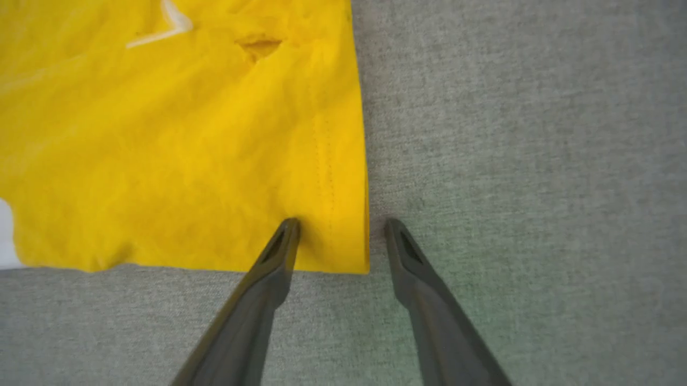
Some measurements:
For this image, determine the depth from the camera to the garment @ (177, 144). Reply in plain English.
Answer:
The distance from the camera to the garment @ (177, 144) is 4.0 inches.
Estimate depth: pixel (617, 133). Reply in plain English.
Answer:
Relative to the camera, pixel (617, 133) sits at a depth of 3.6 inches.
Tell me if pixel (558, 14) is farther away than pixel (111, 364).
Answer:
no
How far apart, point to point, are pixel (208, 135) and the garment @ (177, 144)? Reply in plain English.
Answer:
The distance separating pixel (208, 135) and the garment @ (177, 144) is roughly 0.5 inches.
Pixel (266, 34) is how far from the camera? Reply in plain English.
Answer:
In this image, the depth of pixel (266, 34) is roughly 3.9 inches.
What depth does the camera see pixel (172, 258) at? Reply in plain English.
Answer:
The depth of pixel (172, 258) is 4.2 inches.
